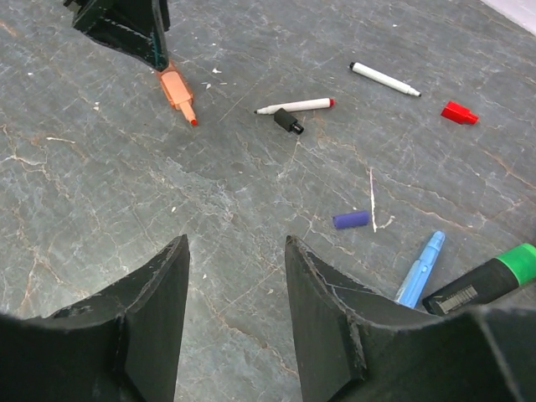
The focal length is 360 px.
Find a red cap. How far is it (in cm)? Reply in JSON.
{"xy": [459, 113], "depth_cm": 37.1}
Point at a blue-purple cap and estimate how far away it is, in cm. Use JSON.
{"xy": [351, 219], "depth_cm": 32.4}
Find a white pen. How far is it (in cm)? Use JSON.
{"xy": [296, 105], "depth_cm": 38.6}
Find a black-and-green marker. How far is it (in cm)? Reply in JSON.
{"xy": [489, 281], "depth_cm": 28.7}
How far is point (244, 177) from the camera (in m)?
0.358
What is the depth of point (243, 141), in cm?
37.7
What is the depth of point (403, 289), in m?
0.283
